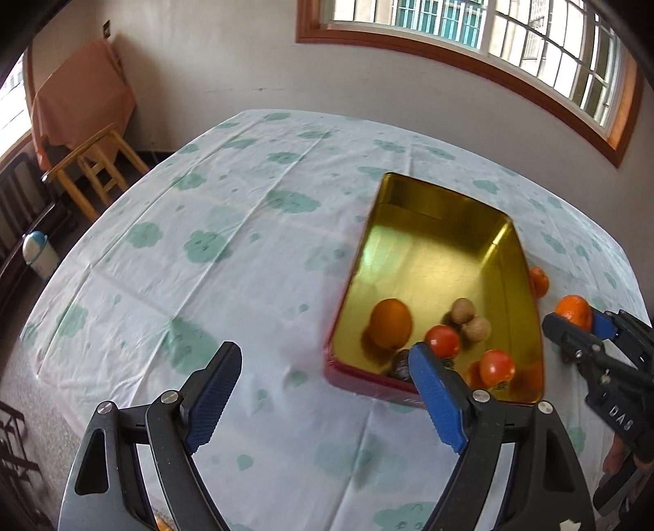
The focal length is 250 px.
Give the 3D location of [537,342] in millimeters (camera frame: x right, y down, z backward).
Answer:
(179, 55, -151)

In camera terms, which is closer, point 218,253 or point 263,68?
point 218,253

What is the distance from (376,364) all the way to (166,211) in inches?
12.53

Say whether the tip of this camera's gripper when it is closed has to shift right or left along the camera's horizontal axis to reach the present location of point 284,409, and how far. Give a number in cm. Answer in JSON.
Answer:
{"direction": "left", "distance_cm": 2.9}

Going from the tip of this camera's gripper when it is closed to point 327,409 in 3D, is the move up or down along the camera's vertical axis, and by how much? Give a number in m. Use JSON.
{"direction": "down", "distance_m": 0.060}

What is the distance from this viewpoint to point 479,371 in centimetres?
17.8

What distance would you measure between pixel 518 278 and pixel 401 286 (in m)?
0.135

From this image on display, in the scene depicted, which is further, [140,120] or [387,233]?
[140,120]

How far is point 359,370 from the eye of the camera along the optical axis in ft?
0.459

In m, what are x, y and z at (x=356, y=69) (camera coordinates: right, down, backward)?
(0.125, -0.846, -0.759)

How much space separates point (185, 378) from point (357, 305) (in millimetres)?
159

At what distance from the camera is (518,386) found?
0.158 metres

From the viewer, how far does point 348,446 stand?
14.8 centimetres

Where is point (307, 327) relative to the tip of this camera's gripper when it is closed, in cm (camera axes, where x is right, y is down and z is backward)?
(-1.5, 0.6, -7.4)

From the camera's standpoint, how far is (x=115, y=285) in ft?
0.698

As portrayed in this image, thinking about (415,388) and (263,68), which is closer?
(415,388)

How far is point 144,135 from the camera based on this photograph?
1400 mm

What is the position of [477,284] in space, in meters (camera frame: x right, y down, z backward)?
(0.168, 0.007, -0.243)

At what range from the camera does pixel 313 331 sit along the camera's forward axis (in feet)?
0.664

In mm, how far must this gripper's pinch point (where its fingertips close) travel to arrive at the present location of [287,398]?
71

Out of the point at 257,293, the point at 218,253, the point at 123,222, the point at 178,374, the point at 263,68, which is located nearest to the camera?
the point at 178,374

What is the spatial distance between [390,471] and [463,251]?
0.812 ft

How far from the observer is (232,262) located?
0.793 feet

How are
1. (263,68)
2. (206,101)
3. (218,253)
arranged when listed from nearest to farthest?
1. (218,253)
2. (263,68)
3. (206,101)

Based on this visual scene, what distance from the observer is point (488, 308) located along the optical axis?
224mm

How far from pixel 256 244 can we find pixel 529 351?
0.942 ft

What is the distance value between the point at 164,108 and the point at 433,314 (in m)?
1.940
